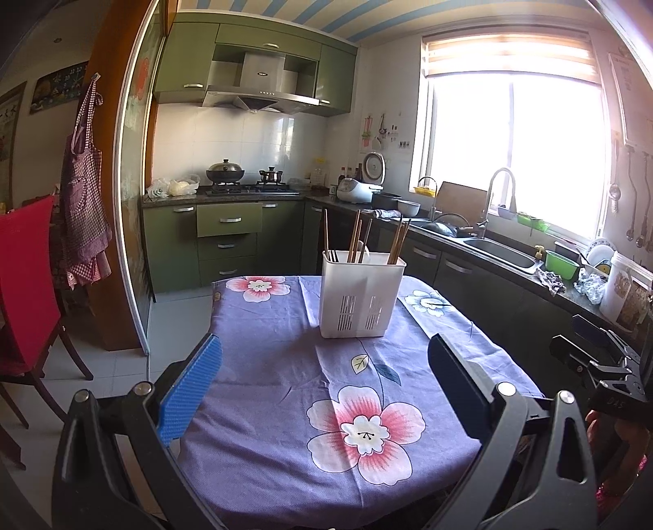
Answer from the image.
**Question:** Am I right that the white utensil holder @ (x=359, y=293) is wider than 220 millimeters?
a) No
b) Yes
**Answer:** a) No

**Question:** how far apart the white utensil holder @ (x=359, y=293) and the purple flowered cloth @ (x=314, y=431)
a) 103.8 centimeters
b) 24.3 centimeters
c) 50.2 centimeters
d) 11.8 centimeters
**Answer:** b) 24.3 centimeters

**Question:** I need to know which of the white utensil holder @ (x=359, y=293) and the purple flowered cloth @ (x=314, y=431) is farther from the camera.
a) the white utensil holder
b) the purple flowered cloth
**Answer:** a) the white utensil holder

